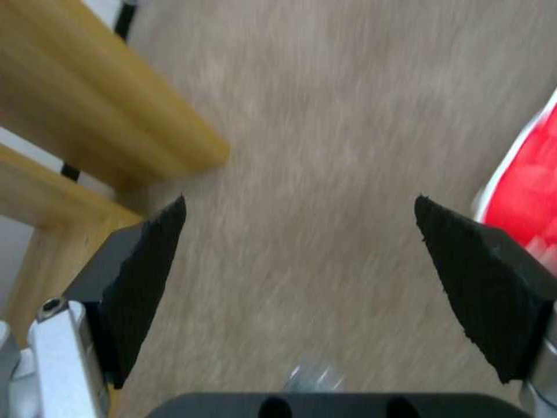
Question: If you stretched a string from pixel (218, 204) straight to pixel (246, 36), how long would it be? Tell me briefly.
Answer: Looks like 0.304 m.

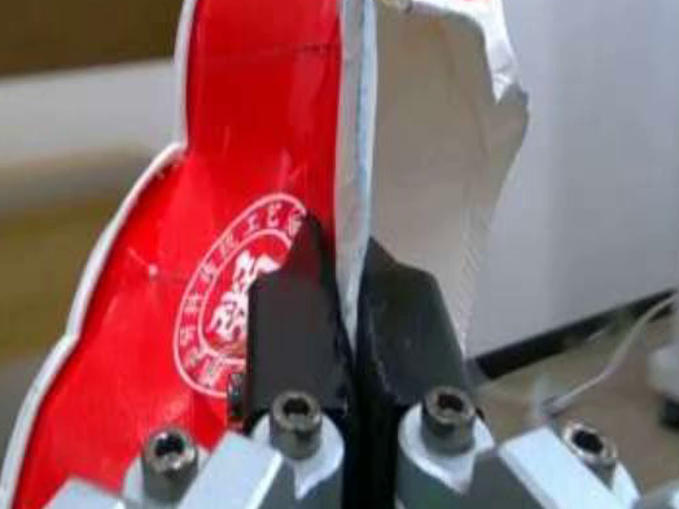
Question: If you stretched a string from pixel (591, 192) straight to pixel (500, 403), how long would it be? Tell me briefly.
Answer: Looks like 0.446 m.

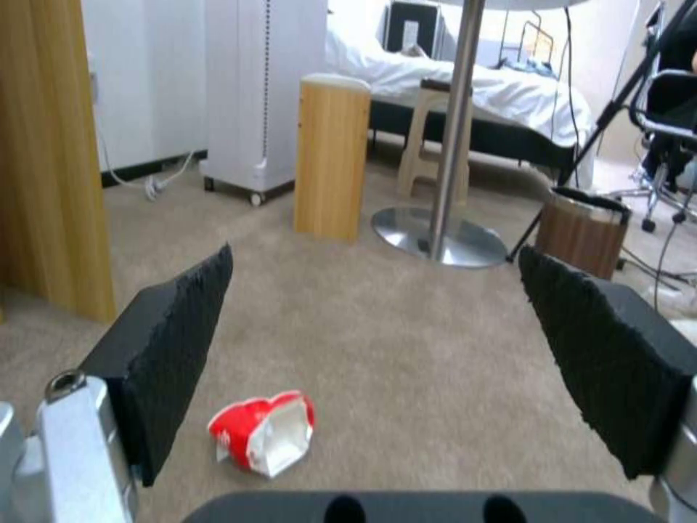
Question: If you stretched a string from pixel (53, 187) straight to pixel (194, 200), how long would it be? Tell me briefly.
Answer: Looks like 0.764 m.

